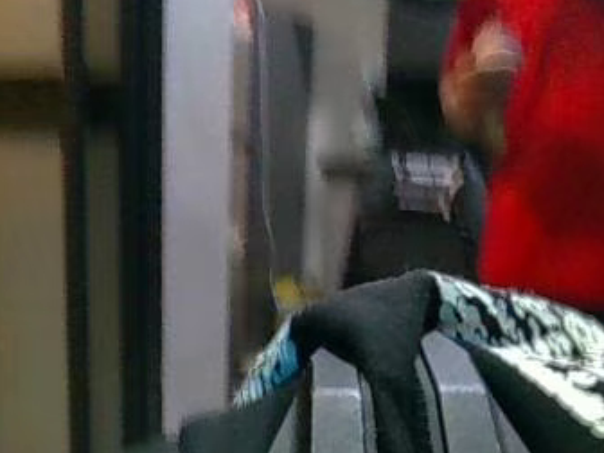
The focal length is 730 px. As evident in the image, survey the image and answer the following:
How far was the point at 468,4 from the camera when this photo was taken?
1170 mm

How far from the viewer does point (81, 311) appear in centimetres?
98.3

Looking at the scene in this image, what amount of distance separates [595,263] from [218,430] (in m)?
1.023

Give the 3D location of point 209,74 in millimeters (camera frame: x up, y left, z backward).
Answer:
(248, 152, -1194)

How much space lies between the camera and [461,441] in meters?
0.086

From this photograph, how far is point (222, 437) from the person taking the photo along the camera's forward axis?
100mm

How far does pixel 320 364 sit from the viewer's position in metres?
0.100

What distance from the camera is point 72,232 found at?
38.46 inches

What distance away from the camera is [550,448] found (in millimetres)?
95

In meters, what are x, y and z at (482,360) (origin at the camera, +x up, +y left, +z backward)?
(-0.020, -0.026, -0.107)

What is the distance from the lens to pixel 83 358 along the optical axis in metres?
0.987

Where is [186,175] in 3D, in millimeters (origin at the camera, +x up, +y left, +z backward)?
(81, 183, -1147)

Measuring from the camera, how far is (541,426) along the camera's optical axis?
3.84 inches
